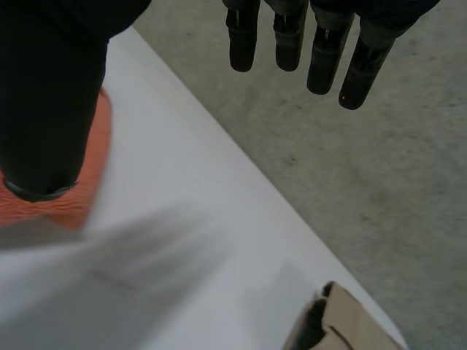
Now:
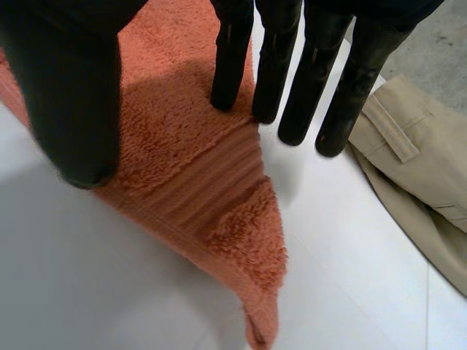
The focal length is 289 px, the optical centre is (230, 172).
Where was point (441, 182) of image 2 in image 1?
out of view
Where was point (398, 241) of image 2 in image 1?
out of view
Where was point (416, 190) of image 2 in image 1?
out of view
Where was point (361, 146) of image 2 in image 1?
out of view
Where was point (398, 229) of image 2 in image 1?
out of view
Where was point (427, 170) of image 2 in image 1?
out of view
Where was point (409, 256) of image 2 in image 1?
out of view
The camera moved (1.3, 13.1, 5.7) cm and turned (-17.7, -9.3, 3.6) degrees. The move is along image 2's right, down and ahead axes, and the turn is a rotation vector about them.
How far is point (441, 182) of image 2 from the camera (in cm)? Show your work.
Match in image 1: out of view, so can't triangulate
Estimated depth: about 20.1 cm
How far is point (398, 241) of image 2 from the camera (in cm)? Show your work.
Match in image 1: out of view, so can't triangulate
Estimated depth: about 21.5 cm
